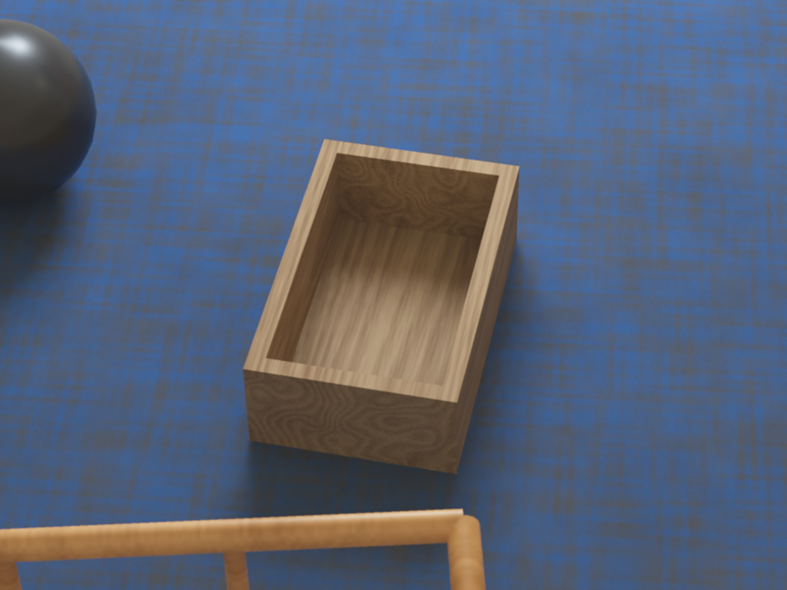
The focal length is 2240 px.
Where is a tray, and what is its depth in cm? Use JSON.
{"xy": [383, 306], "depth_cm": 77.3}
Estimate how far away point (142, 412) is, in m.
0.746
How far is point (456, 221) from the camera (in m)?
0.791
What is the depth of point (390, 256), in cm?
79.0
